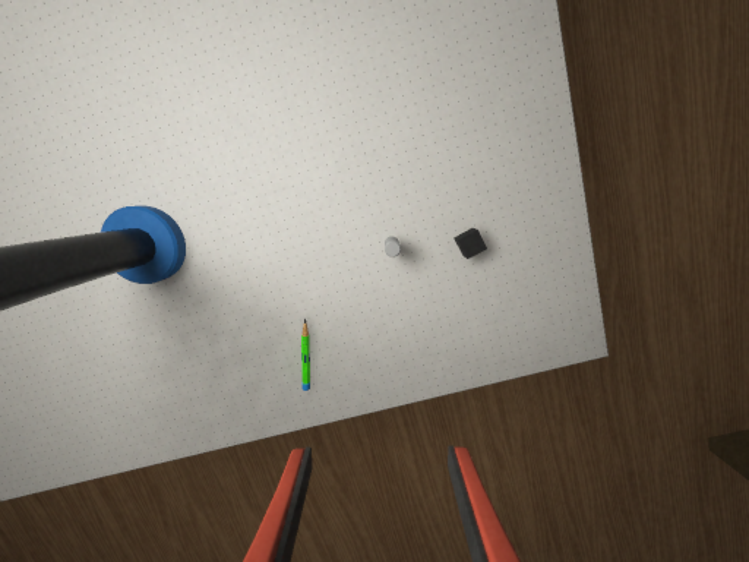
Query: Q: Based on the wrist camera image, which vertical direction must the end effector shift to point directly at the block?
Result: up
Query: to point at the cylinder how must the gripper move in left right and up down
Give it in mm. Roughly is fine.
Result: right: 16 mm and up: 21 mm
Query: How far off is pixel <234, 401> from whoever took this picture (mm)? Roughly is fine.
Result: ~464 mm
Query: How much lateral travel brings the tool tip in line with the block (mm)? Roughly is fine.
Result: right: 102 mm
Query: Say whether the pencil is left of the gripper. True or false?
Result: true
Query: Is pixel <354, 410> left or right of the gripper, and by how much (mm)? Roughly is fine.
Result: left: 29 mm
